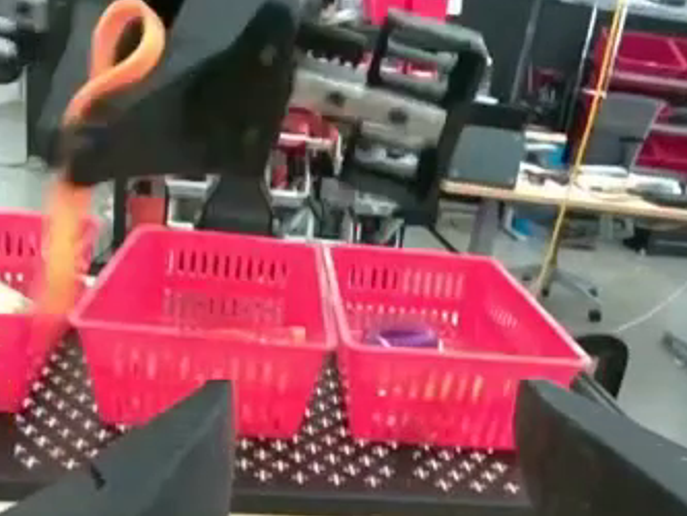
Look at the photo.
> Judge whether the spot at pixel x=683, y=473 lies more than 10 cm away from the camera.
(A) No
(B) Yes
A
> The spot at pixel x=71, y=172 — depth?
(A) 6.7 cm
(B) 14.6 cm
B
> As seen in the photo, which lies farther from the camera: the spot at pixel x=615, y=312 or the spot at pixel x=440, y=314?
(A) the spot at pixel x=615, y=312
(B) the spot at pixel x=440, y=314
A
> Which of the spot at pixel x=661, y=149 and the spot at pixel x=673, y=506 is at the greater distance from the camera?
(A) the spot at pixel x=661, y=149
(B) the spot at pixel x=673, y=506
A
> Where along the depth axis is the spot at pixel x=522, y=444, counting from the camera?
(A) 38.3 cm
(B) 10.1 cm
(C) 24.6 cm
(D) 15.8 cm
B
